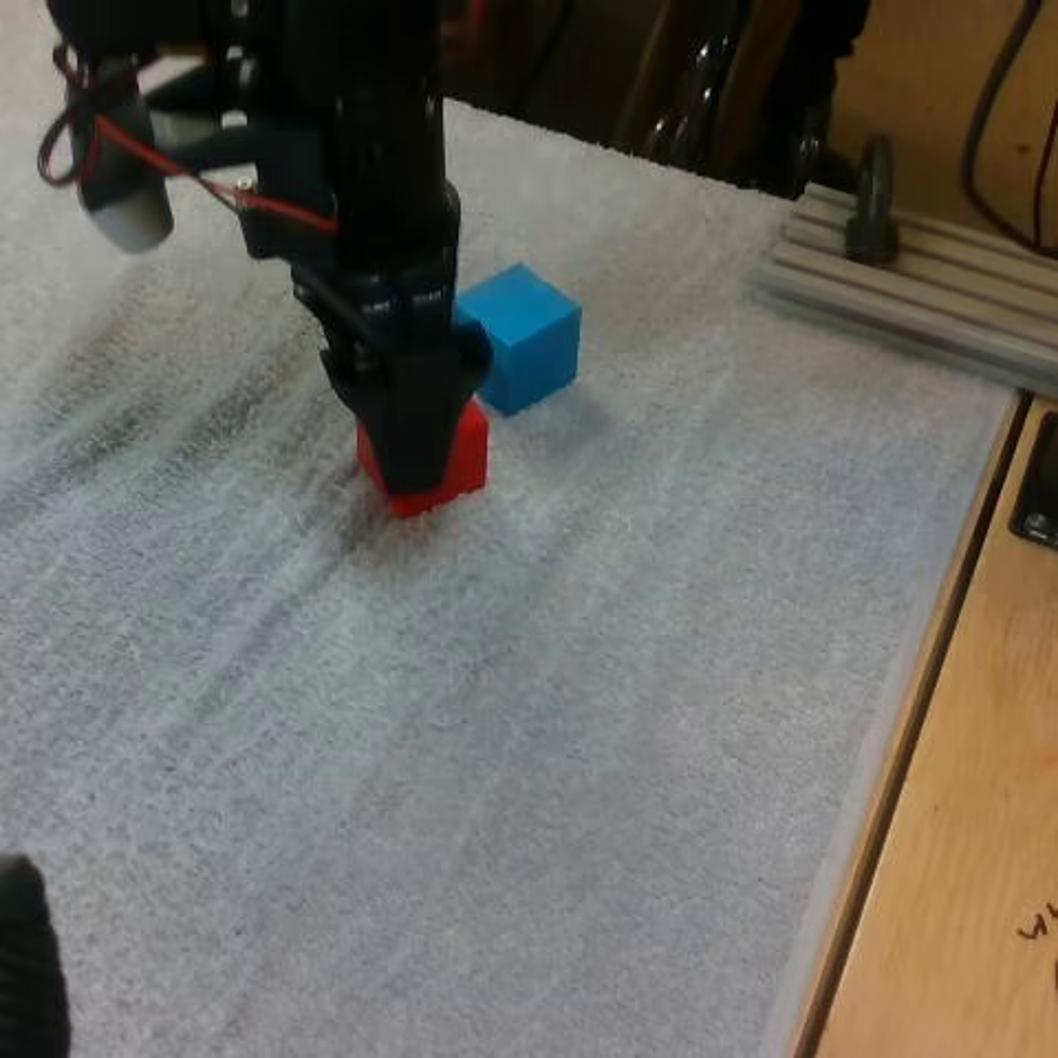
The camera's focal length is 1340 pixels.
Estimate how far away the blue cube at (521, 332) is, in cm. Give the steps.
Real span: about 5.2 cm
Edges: (494, 278), (550, 390)
Span in pixels = sqrt((550 - 494)^2 + (390 - 278)^2) = 125 px
Depth = focal length * real span / span in pixels = 1340 * 5.2 / 125 = 55.7 cm
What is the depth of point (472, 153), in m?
0.681
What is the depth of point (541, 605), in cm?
48.9
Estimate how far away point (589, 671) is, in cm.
47.0
